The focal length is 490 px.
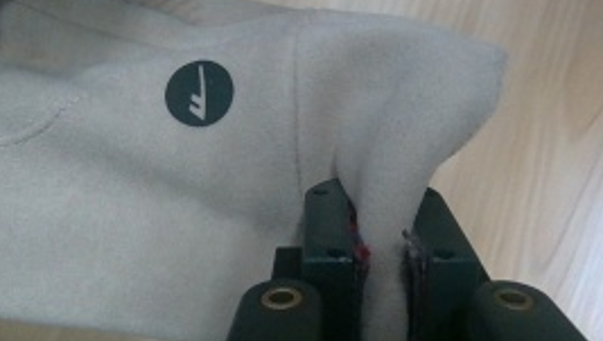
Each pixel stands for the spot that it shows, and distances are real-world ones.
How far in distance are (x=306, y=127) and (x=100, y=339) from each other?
0.17 meters

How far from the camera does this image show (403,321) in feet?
0.27

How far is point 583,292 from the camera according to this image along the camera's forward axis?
17.8cm

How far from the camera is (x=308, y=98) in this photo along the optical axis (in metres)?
0.12

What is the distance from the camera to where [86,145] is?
0.14 metres

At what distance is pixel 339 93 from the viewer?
0.393 feet

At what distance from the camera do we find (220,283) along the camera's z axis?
125 millimetres

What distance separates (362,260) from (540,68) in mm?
170

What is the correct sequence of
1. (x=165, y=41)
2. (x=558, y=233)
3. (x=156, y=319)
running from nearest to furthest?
(x=156, y=319) → (x=165, y=41) → (x=558, y=233)

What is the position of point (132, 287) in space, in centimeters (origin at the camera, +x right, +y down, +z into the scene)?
(-4.2, 3.0, 12.3)

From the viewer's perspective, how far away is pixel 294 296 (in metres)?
0.07

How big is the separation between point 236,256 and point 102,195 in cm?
3.9

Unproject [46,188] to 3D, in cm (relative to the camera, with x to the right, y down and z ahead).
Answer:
(-6.7, 0.5, 13.2)

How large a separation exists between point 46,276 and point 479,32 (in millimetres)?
202

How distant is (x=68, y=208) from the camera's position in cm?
13.0

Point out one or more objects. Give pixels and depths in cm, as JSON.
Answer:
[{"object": "beige suede glove", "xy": [71, 206], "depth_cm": 13.0}]

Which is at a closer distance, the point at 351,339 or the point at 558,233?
the point at 351,339

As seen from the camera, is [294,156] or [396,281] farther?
[294,156]
